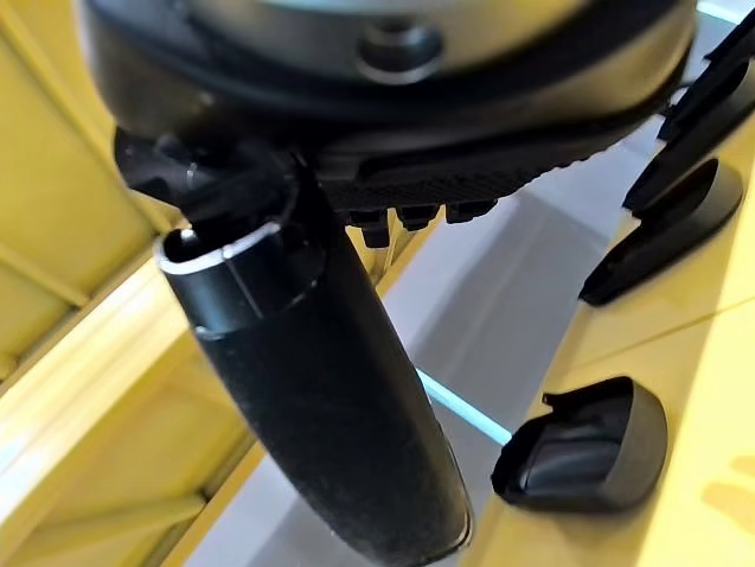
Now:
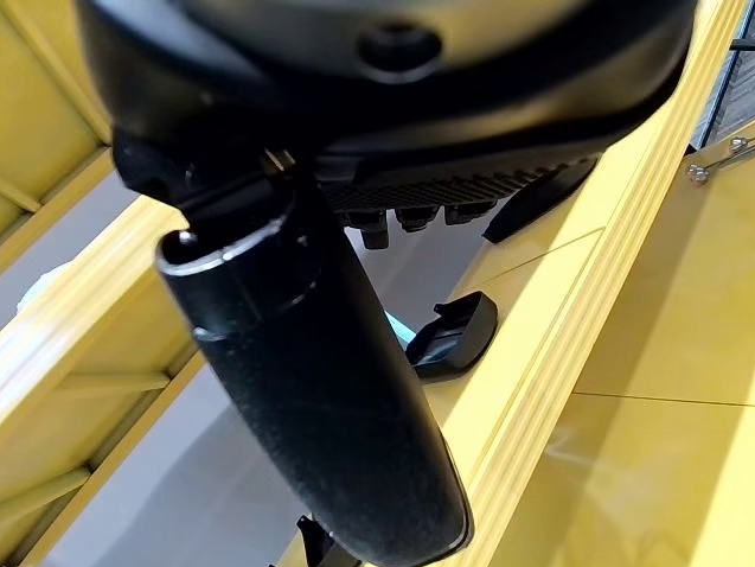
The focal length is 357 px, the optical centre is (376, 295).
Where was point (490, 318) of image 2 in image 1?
[655, 418]
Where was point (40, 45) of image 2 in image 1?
[90, 136]
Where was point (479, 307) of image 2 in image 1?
[635, 402]
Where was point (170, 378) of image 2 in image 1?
[204, 500]
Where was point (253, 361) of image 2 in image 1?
on the gripper
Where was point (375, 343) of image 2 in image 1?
on the gripper
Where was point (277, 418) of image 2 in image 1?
on the gripper
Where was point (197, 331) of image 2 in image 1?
on the gripper
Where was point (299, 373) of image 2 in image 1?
on the gripper
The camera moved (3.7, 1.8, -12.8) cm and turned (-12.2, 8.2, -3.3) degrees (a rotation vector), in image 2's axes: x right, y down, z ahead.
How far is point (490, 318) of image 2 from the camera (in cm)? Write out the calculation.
Same point in image 1: (655, 418)
Lens distortion: small
Corrected for the turn = (655, 418) rotated by (12.2, -8.2, 3.3) degrees = (565, 343)
Disparity in x = 565 - 490 = 75 px
Pixels from centre = 565 - 376 = 189 px
Depth = (focal length * move right - pixels from centre * move ahead) / disparity = (357 * 3.7 - 189 * (-12.8)) / 75 = (1320.9 - (-2419.2)) / 75 = 3740.1 / 75 = 49.9 cm
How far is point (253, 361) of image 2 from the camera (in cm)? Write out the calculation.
Same point in image 1: it moves with the camera, so can't triangulate
Depth: about 6.1 cm
